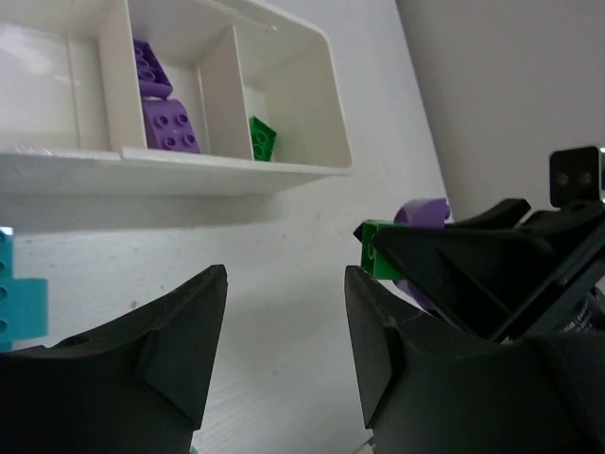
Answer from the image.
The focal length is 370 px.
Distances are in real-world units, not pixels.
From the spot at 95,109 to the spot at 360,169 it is 325 millimetres.
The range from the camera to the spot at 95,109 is 276 millimetres.
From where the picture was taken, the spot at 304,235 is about 405 millimetres away.
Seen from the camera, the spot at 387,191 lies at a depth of 536 millimetres.
